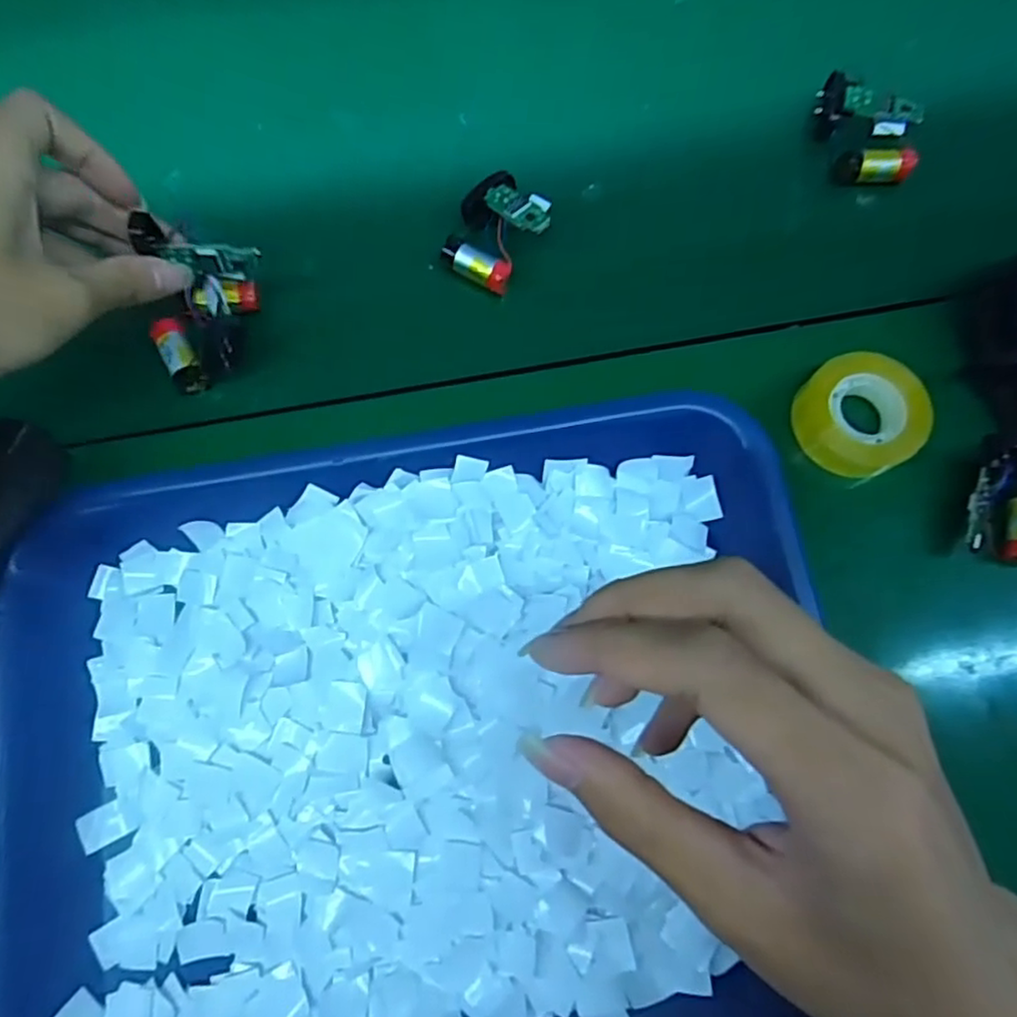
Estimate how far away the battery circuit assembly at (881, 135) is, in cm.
35.6
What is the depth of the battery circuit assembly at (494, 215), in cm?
33.4
